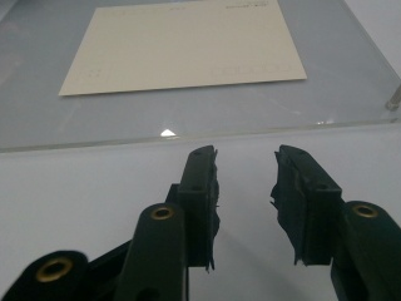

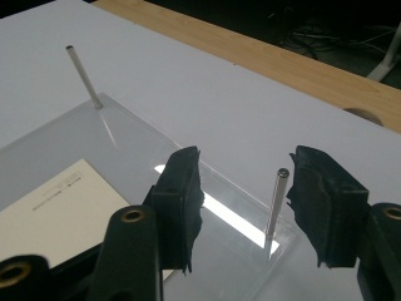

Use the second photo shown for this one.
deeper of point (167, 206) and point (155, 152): point (155, 152)
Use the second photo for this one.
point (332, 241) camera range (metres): 0.070
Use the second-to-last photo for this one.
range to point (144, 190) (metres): 0.159
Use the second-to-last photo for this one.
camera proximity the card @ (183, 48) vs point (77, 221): point (77, 221)
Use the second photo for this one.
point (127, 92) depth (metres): 0.309
